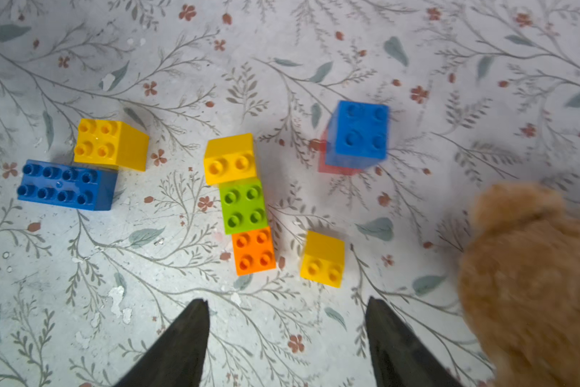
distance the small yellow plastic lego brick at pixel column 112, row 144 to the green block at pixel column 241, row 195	4 inches
